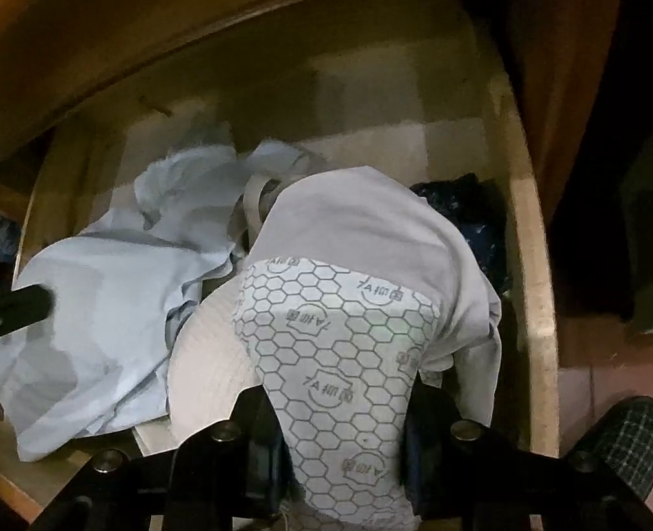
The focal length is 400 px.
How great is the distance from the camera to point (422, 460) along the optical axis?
0.249 feet

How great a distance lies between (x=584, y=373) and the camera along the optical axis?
1.217 ft

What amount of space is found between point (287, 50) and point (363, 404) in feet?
0.835

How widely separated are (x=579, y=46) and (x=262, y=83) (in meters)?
0.242

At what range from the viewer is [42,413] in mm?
171

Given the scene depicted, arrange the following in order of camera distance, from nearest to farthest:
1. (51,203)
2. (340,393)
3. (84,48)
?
(340,393), (84,48), (51,203)

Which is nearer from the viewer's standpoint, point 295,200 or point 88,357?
point 295,200

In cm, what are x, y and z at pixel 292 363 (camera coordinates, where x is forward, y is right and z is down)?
(9.5, -0.8, 2.4)

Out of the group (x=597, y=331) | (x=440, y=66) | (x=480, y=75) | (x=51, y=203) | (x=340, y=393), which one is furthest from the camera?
(x=597, y=331)

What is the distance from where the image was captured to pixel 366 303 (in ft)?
0.332

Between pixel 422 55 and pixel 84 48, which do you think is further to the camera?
pixel 422 55

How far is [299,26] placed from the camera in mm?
233

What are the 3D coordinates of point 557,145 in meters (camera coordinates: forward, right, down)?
(0.166, 0.113, -0.059)

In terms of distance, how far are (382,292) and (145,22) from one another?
0.121 meters

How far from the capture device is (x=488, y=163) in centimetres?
21.2

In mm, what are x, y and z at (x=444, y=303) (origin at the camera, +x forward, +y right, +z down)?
(106, 32, 10)

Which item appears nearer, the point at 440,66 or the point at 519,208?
the point at 519,208

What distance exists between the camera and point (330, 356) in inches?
3.71

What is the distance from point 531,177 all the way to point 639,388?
1.298 ft

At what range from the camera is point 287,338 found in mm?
99

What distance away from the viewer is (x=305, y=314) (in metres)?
0.101

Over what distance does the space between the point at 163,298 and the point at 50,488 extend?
0.415 ft

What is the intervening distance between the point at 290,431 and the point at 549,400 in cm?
8.8
